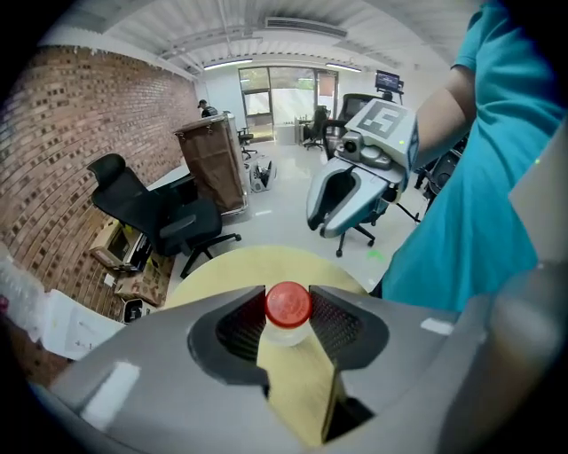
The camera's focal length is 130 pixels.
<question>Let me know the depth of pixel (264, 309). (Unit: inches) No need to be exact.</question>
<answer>The camera is 4 inches from pixel (264, 309).</answer>
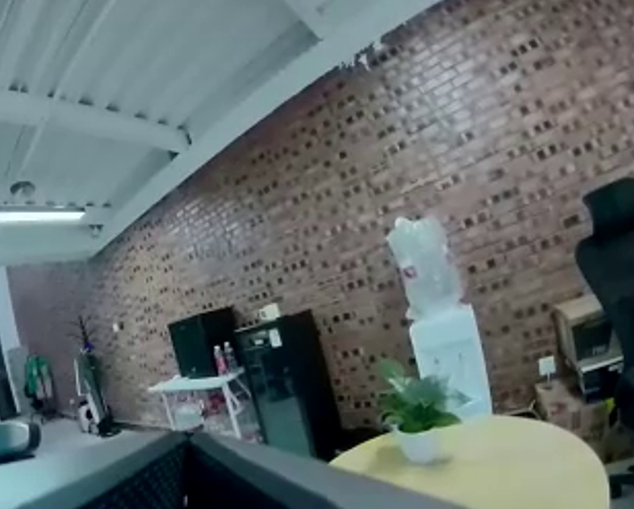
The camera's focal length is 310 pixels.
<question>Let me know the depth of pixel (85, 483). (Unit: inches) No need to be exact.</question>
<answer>The camera is 2 inches from pixel (85, 483).</answer>
